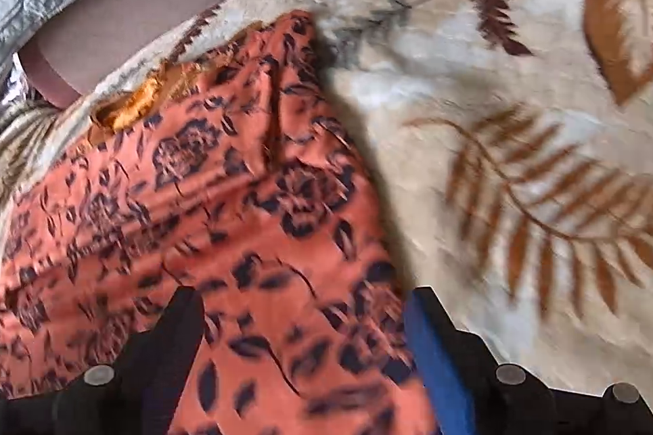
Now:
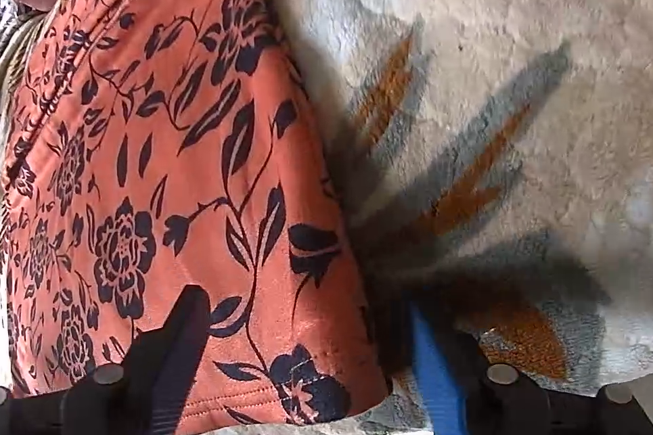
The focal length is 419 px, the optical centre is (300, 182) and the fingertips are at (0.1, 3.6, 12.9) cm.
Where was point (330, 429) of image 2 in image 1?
out of view
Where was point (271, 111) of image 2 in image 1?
[423, 427]
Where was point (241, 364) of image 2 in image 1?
out of view
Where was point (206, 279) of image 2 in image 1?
out of view
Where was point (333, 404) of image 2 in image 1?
out of view
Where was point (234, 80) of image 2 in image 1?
[379, 383]
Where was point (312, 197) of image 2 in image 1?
out of view
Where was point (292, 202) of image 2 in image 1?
out of view
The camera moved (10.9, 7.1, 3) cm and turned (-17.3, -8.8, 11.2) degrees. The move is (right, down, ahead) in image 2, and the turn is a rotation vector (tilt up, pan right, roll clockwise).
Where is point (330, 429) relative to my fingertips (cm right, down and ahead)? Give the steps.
Match in image 1: out of view, so can't triangulate
Depth ≈ 14.5 cm
Right of the camera ≈ 1.2 cm
Down from the camera ≈ 9.8 cm
From the fingertips = (right, down, depth) − fingertips = (1.2, 9.8, 14.5) − (0.1, 3.6, 12.9) = (1.1, 6.2, 1.6) cm
Between the fingers? no
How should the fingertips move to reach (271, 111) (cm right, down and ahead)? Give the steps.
Match in image 1: (423, 427)
Lens distortion: too large to triangulate
Depth ≈ 14.8 cm
Right of the camera = (x − centre x) × depth ÷ focal length = (271 − 300) × 14.8 ÷ 419 = -1.0 cm
Down from the camera = (y − centre y) × depth ÷ focal length = (111 − 182) × 14.8 ÷ 419 = -2.5 cm
From the fingertips = (right, down, depth) − fingertips = (-1.0, -2.5, 14.8) − (0.1, 3.6, 12.9) = (-1.1, -6.1, 1.9) cm
Between the fingers? no
